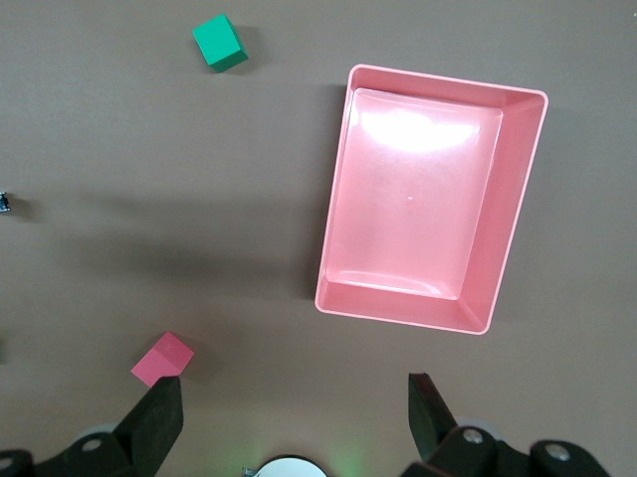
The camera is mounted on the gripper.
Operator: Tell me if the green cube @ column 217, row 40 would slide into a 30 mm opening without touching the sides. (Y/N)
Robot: N
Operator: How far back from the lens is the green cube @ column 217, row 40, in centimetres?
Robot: Somewhere near 50.4 cm.
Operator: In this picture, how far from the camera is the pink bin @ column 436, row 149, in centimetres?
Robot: Looks like 57.1 cm.
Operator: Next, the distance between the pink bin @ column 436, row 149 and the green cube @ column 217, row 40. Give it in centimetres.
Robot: About 34.0 cm, straight-line.
